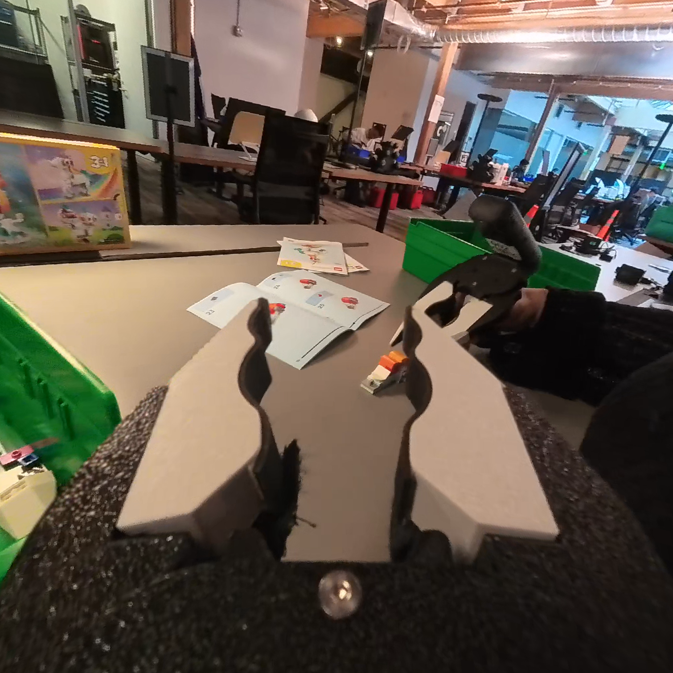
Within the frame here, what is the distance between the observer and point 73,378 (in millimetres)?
171

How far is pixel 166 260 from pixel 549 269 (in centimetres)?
68.0

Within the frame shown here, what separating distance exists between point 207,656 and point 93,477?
0.042 meters

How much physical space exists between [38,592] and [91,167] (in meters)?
0.594

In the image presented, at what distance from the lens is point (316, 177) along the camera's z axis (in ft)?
7.856

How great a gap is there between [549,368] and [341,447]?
0.970 ft

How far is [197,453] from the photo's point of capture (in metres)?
0.074

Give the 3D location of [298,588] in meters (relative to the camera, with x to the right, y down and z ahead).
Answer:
(-0.005, 0.035, 0.049)

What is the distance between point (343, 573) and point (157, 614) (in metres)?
0.025

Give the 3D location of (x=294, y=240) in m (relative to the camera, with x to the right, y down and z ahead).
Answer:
(-0.089, -0.205, 0.770)

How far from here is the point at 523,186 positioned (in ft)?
16.471

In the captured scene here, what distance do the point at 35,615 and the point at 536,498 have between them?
81mm

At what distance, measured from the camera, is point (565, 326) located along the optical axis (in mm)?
419

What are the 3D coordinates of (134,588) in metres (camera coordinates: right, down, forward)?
(-0.030, 0.037, 0.053)

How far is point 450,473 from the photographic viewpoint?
7.0 centimetres

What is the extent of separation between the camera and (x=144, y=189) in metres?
4.141

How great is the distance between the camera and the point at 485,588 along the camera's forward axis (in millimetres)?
50

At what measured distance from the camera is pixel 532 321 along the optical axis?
1.421 ft
